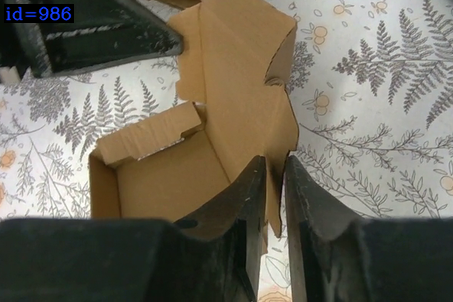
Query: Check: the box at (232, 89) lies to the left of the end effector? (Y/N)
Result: Y
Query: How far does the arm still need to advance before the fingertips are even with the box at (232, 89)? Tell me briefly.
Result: 56mm more.
